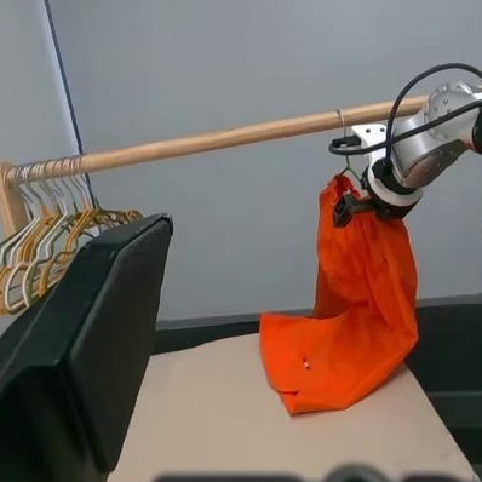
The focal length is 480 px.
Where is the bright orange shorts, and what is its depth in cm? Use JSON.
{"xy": [351, 302], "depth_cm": 66.8}
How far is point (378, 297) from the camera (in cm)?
60.2
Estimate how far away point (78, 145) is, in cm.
142.9
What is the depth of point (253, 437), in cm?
48.3
